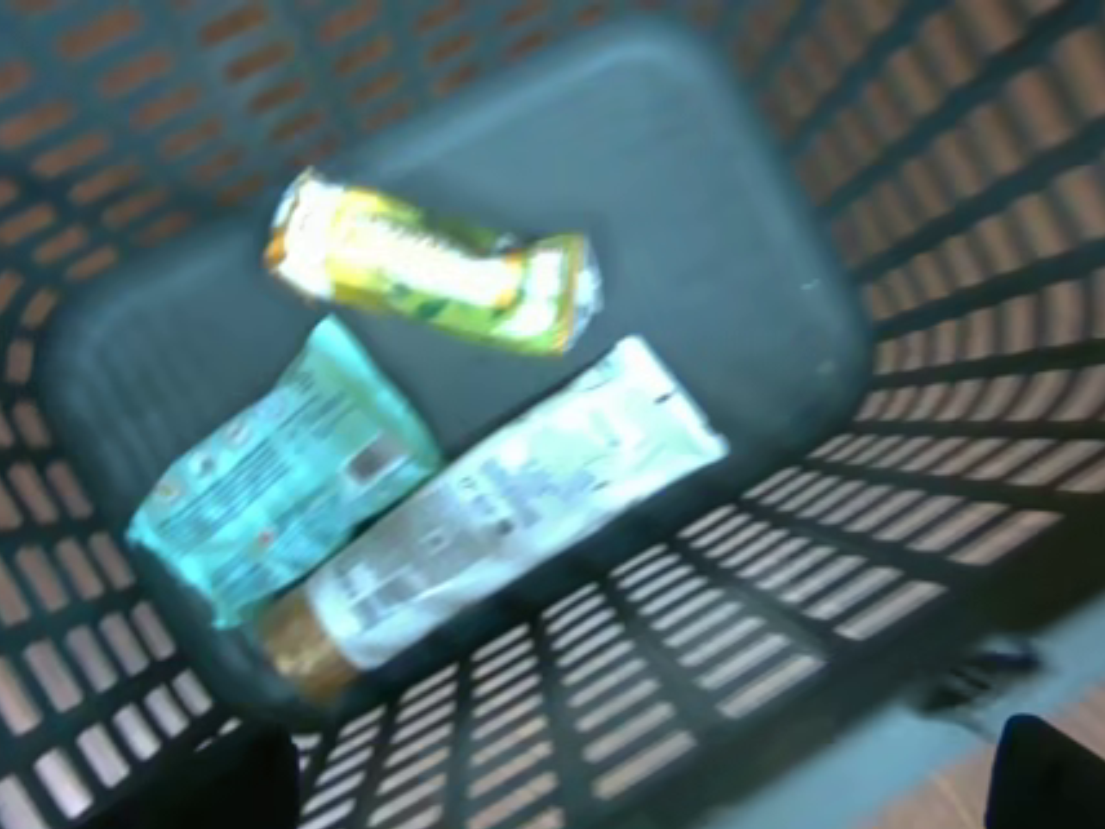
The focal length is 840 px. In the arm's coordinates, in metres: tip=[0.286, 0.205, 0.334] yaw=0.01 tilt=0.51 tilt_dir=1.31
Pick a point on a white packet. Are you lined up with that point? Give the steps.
White packet: pixel (509, 504)
Going straight down, the gripper lands at: (529, 565)
Offset right in the image ~ -0.010 m
Offset up in the image ~ 0.026 m
Image right, in the arm's axes = (cos(yaw), sin(yaw)) = (cos(0.01), sin(0.01)) = (1.000, 0.010)
Image up, in the arm's axes = (-sin(yaw), cos(yaw)) = (-0.010, 1.000)
Move = offset right * image right + offset up * image up = -0.010 * (1.000, 0.010) + 0.026 * (-0.010, 1.000) = (-0.010, 0.026) m
New position = tip + move = (0.286, 0.205) + (-0.010, 0.026) = (0.276, 0.231) m
Length of the move = sqrt((-0.010)**2 + 0.026**2) = 0.028 m
Lined up (within 0.02 m)? 0.028 >= 0.02, so no
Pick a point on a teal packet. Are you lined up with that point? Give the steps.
Teal packet: pixel (285, 466)
Going straight down, the gripper lands at: (529, 565)
Offset right in the image ~ -0.109 m
Offset up in the image ~ 0.042 m
Image right, in the arm's axes = (cos(yaw), sin(yaw)) = (cos(0.01), sin(0.01)) = (1.000, 0.010)
Image up, in the arm's axes = (-sin(yaw), cos(yaw)) = (-0.010, 1.000)
Move = offset right * image right + offset up * image up = -0.109 * (1.000, 0.010) + 0.042 * (-0.010, 1.000) = (-0.109, 0.041) m
New position = tip + move = (0.286, 0.205) + (-0.109, 0.041) = (0.177, 0.246) m
Length of the move = sqrt((-0.109)**2 + 0.041**2) = 0.116 m
Lined up (within 0.02 m)? 0.116 >= 0.02, so no
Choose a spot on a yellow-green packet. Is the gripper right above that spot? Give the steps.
Yellow-green packet: pixel (432, 259)
Going straight down, the gripper lands at: (529, 565)
Offset right in the image ~ -0.044 m
Offset up in the image ~ 0.129 m
Image right, in the arm's axes = (cos(yaw), sin(yaw)) = (cos(0.01), sin(0.01)) = (1.000, 0.010)
Image up, in the arm's axes = (-sin(yaw), cos(yaw)) = (-0.010, 1.000)
Move = offset right * image right + offset up * image up = -0.044 * (1.000, 0.010) + 0.129 * (-0.010, 1.000) = (-0.045, 0.129) m
New position = tip + move = (0.286, 0.205) + (-0.045, 0.129) = (0.241, 0.334) m
Length of the move = sqrt((-0.045)**2 + 0.129**2) = 0.137 m
Lined up (within 0.02 m)? 0.137 >= 0.02, so no
